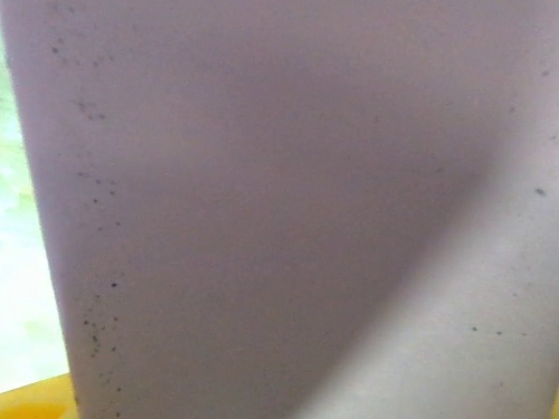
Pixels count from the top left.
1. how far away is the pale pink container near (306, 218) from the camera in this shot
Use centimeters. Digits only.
5.3
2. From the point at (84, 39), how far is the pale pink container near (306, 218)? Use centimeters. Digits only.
3.2
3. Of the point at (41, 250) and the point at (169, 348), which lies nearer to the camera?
point at (169, 348)
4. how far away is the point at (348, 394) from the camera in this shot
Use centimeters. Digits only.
5.9
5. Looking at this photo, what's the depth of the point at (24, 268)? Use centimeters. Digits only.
17.2
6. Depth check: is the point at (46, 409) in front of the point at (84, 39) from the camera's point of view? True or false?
false
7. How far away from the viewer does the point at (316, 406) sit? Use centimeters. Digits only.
6.0
